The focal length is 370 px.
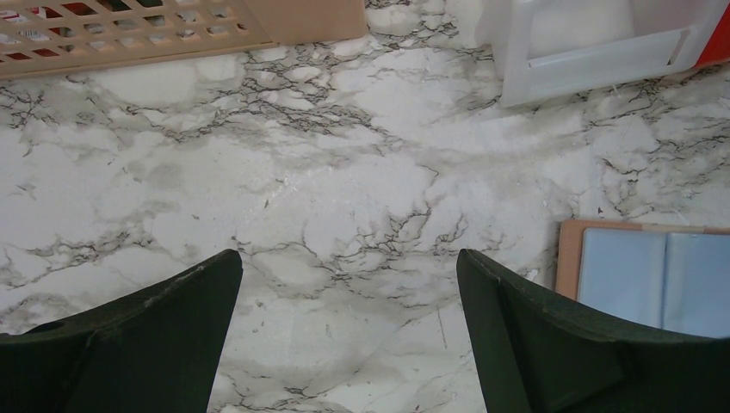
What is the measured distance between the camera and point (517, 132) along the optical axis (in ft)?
0.876

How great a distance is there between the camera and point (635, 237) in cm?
25.2

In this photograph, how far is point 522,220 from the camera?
0.876 feet

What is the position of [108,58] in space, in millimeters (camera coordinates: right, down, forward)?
(-193, -113, 273)

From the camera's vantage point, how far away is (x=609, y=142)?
0.865ft

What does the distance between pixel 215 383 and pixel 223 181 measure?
15.3cm

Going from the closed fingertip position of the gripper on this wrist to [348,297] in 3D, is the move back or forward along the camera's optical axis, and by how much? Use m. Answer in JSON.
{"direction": "forward", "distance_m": 0.125}

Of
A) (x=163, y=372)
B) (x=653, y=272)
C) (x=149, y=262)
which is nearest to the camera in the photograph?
(x=163, y=372)

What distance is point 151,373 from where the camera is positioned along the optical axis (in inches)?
3.37

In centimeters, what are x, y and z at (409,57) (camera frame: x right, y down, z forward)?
(3.0, -11.2, 27.1)

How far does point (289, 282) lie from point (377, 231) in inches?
2.97

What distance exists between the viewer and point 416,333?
271 millimetres

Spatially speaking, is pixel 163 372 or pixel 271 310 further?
pixel 271 310

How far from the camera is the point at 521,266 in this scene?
0.267 metres

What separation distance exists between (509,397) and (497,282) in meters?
0.030

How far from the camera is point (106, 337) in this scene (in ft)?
0.232

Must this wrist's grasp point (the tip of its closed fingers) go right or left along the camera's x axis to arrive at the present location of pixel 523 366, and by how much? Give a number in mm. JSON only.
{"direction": "right", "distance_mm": 45}

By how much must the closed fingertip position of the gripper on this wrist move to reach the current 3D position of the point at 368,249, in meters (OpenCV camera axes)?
(0.007, 0.010, 0.124)

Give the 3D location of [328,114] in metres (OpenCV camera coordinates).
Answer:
(-0.030, -0.071, 0.275)

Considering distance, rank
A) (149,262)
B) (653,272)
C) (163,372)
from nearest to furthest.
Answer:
(163,372)
(653,272)
(149,262)

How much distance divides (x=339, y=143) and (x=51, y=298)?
0.254 metres

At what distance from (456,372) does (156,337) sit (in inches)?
9.14

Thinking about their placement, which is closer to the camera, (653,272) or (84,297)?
(653,272)

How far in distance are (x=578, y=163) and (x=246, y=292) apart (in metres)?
0.259

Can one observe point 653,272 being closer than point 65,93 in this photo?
Yes

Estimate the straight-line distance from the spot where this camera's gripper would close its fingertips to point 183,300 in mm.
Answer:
65

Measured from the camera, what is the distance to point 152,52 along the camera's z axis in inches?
10.67
